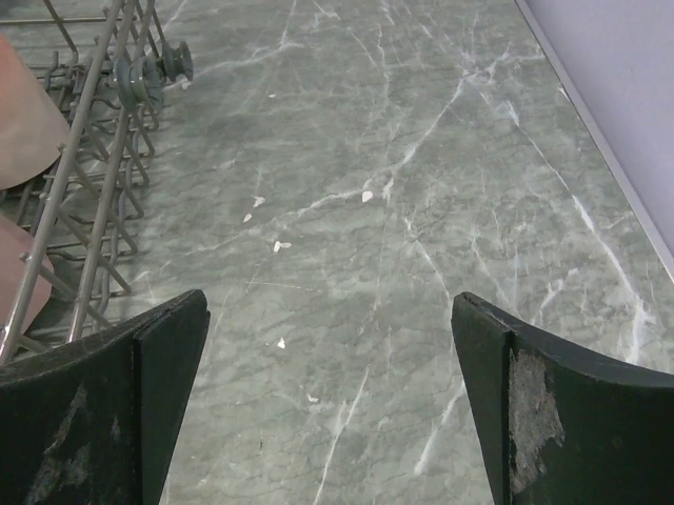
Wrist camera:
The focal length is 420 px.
Input: How much distance separates the camera from the point at <37, 442>, in centimeters?
Output: 6.5
Input: What distance is the point at <336, 449> from the camera at, in centimeters?
Output: 21.2
Input: How far does the point at <75, 87> lie from the point of view of this shot, in centimeters?
Output: 33.7
Input: Need the farther of the point at <82, 40> and the point at <512, 287> from the camera.
Output: point at <82, 40>
Input: Answer this for the image: the point at <464, 204> closer to the camera than the point at <231, 456>? Yes or no?
Output: no
